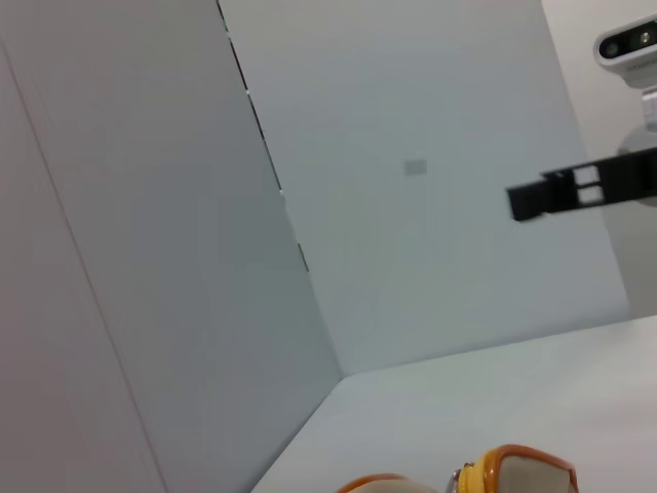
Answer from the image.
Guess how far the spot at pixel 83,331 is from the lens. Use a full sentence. The depth of the spot at pixel 83,331 is 525 millimeters.
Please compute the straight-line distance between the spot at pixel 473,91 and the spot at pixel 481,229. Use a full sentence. The straight-line distance between the spot at pixel 473,91 and the spot at pixel 481,229 is 176 millimeters.
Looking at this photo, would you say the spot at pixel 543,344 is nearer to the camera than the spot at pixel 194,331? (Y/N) N
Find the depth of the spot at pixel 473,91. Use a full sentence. The spot at pixel 473,91 appears at a camera distance of 794 millimeters.
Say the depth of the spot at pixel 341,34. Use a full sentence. The spot at pixel 341,34 lies at roughly 841 millimeters from the camera.
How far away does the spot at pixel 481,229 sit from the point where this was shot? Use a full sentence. From the viewpoint of this photo, the spot at pixel 481,229 is 823 millimeters away.
